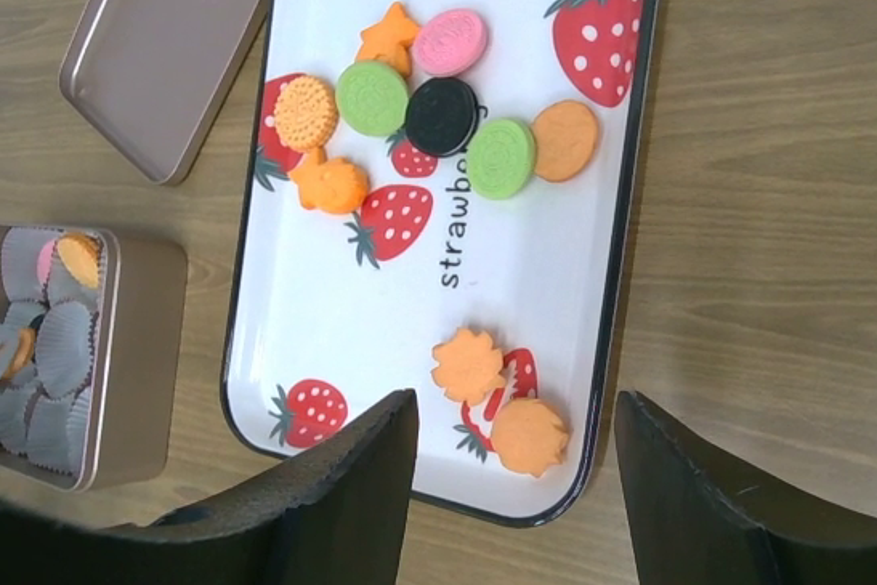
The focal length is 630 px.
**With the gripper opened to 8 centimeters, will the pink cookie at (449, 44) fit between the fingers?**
yep

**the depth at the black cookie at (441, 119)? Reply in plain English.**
The black cookie at (441, 119) appears at a camera distance of 35.7 centimeters.

